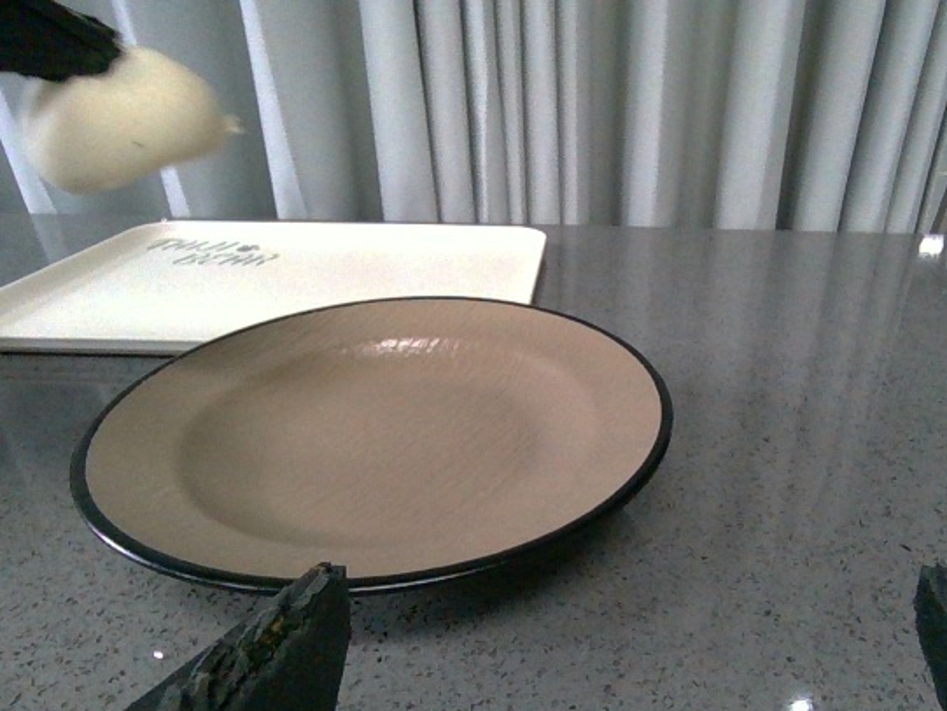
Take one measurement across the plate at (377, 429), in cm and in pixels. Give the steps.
Real span ≈ 21.3 cm
Edges: (72, 486), (672, 404)
Apparent span = √((672 − 72)² + (486 − 404)²) = 606 px
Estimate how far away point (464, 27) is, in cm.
61.4
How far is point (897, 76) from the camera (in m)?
0.62
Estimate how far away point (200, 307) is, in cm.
50.4
